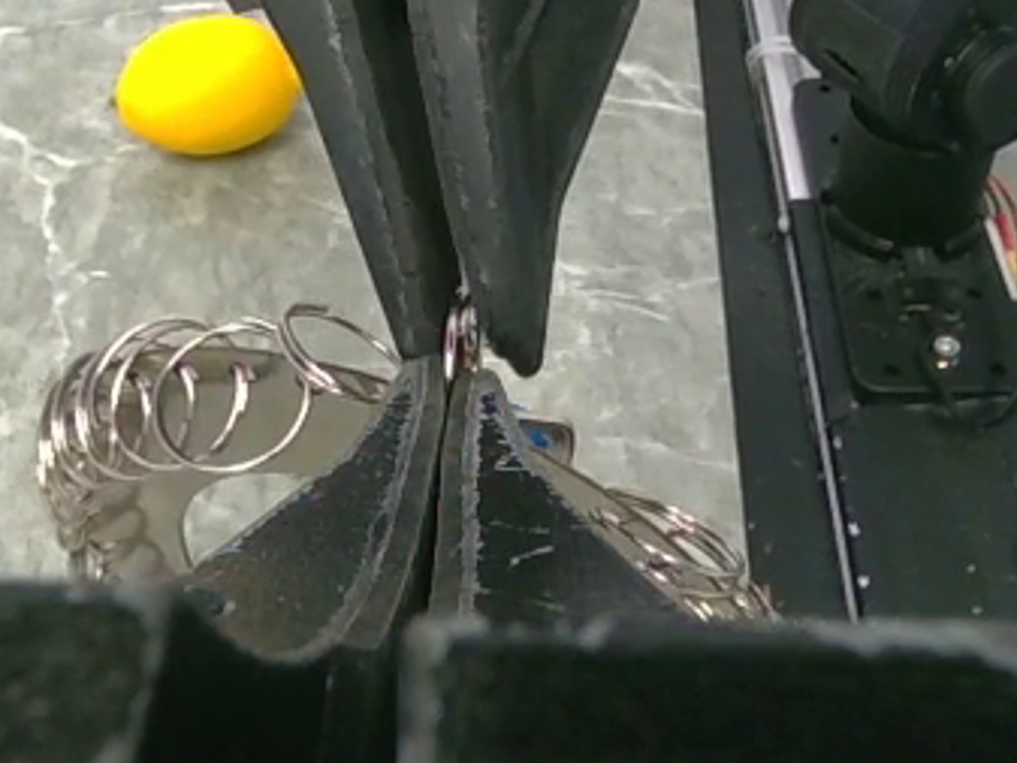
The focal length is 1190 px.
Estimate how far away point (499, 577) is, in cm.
8.3
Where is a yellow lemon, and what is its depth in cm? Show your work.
Location: (209, 82)
Endpoints: (206, 16), (206, 155)
Size in the image = 155 - 16 = 139 px
Real size ~ 6.7 cm
Depth = focal length * real size / size in the image = 1190 * 6.7 / 139 = 57.4 cm
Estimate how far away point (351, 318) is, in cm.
50.5
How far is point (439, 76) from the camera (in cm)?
14.5
